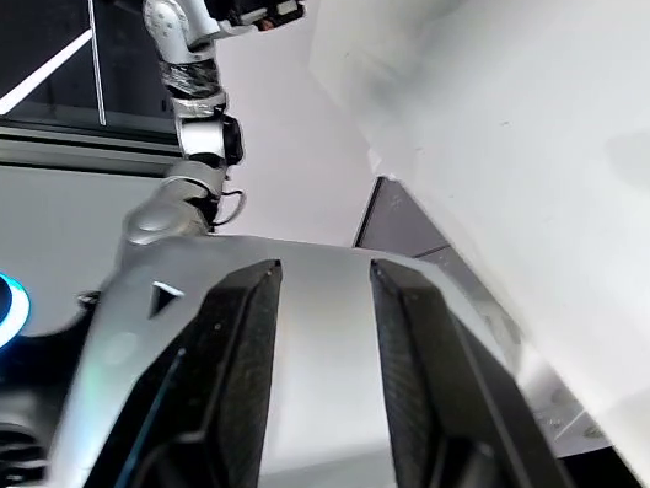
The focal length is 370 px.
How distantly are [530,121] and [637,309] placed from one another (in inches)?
6.48

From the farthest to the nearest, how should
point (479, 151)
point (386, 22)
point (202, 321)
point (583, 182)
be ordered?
1. point (386, 22)
2. point (479, 151)
3. point (583, 182)
4. point (202, 321)

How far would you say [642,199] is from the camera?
0.733 ft

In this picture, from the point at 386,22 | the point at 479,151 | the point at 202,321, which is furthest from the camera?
the point at 386,22

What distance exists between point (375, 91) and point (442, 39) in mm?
169

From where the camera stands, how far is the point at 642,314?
219mm

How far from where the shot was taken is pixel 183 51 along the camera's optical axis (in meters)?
0.422

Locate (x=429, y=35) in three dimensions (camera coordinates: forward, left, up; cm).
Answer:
(44.5, -12.5, 24.9)

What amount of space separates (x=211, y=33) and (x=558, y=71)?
13.11 inches

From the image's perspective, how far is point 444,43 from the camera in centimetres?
41.9

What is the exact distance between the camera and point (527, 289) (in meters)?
0.301

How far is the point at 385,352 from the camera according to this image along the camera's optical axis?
84 mm

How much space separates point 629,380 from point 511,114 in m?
0.222

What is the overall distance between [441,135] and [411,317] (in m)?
0.396

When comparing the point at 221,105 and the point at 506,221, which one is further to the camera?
the point at 221,105

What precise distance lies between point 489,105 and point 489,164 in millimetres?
56

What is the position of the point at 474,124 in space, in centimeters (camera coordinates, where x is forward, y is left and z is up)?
(36.8, -15.0, 11.9)

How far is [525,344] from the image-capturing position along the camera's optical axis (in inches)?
12.10

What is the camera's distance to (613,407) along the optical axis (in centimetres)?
23.5

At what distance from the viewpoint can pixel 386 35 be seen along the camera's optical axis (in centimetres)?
54.5

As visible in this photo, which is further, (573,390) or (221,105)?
(221,105)

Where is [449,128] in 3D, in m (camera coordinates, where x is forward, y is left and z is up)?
(0.408, -0.137, 0.127)

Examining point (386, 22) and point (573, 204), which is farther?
point (386, 22)
